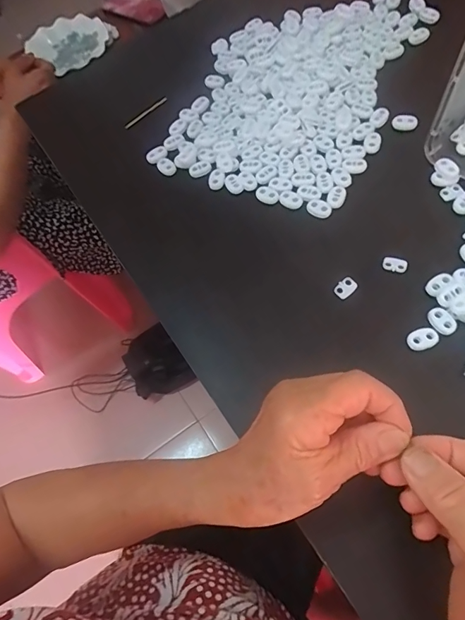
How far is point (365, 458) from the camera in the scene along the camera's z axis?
21.6cm

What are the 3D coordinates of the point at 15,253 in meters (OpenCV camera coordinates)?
(-0.430, -0.110, 0.817)

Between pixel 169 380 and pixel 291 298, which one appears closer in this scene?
pixel 291 298

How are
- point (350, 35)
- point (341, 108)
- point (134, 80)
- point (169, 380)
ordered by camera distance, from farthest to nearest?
1. point (169, 380)
2. point (134, 80)
3. point (350, 35)
4. point (341, 108)

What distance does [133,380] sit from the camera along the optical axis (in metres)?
1.12

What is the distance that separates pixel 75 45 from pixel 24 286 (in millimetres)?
572

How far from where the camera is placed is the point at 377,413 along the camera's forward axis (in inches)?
8.71

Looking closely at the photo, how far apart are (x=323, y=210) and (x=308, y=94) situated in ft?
0.47

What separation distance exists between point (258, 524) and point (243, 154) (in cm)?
33.5

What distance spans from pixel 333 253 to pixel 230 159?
0.14 metres

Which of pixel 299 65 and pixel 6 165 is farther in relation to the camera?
pixel 6 165

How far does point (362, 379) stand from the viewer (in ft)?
0.71

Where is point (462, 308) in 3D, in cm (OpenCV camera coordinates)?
(17.0, 0.0, 29.8)

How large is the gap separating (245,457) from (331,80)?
1.296ft

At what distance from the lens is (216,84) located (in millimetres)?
468

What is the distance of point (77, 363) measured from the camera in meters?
1.21

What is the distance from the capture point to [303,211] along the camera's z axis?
37.9 centimetres

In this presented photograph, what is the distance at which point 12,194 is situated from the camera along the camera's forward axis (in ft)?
2.40

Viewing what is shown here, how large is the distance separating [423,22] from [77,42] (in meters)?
0.82

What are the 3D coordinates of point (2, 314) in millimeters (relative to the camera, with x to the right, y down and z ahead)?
(-556, 13, 990)

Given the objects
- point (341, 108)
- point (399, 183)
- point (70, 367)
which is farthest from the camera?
point (70, 367)

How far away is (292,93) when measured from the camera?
0.43m

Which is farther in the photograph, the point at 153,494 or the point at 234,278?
the point at 234,278
